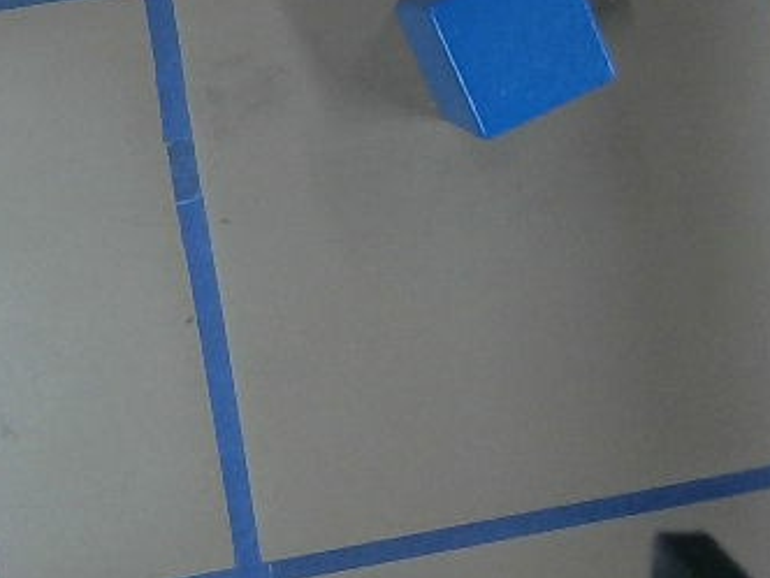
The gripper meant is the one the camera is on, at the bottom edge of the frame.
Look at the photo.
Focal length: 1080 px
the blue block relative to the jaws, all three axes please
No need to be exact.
3 inches to the right / 3 inches up / 8 inches forward

